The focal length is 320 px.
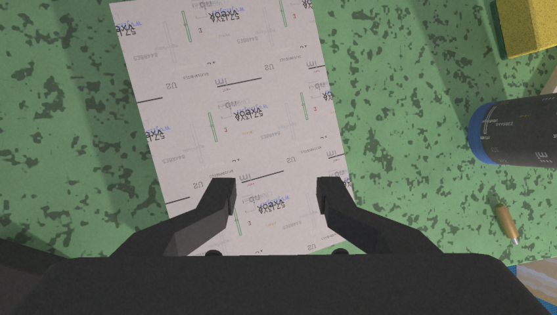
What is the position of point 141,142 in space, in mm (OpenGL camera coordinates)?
(-105, 12, -244)

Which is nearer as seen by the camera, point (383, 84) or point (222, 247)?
point (222, 247)

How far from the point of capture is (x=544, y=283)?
1401 millimetres

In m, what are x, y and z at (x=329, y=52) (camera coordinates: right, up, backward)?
(0.045, 0.094, -0.283)

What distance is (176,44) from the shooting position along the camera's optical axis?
0.22 metres

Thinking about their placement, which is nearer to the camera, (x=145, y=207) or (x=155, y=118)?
(x=155, y=118)

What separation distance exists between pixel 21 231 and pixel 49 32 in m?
0.14

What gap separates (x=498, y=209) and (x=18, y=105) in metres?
0.43

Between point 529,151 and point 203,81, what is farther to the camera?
point 529,151

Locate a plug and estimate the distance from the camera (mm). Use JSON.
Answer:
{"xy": [507, 222], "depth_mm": 331}

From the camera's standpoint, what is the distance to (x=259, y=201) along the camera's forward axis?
0.24 metres

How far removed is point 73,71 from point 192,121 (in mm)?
96

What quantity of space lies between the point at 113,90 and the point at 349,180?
194 millimetres

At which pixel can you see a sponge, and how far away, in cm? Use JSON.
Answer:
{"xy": [524, 25], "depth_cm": 30.3}

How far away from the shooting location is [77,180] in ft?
0.77

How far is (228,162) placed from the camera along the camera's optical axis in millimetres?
230

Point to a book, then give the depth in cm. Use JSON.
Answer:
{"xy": [237, 114], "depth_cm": 23.0}

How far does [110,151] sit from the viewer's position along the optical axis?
0.783 ft

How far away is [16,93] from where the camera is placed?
0.22 meters

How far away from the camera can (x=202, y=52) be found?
0.22 meters
